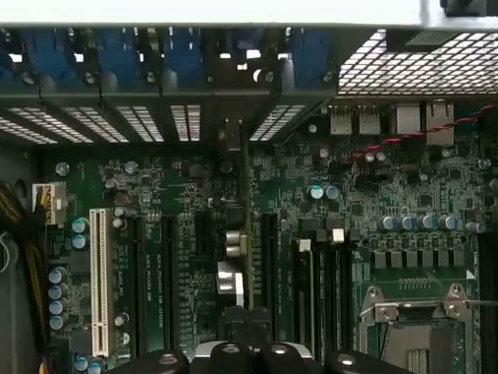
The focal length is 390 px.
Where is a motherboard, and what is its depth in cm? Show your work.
Location: (358, 249)
Endpoints: (47, 240), (478, 249)
Size in the image = √((478 - 47)² + (249 - 240)²) = 431 px
Real size ≈ 27.7 cm
Depth = focal length × real size / size in the image = 390 × 27.7 / 431 = 25.1 cm
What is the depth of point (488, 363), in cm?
25.1
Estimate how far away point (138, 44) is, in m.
0.125
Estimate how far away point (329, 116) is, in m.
0.233
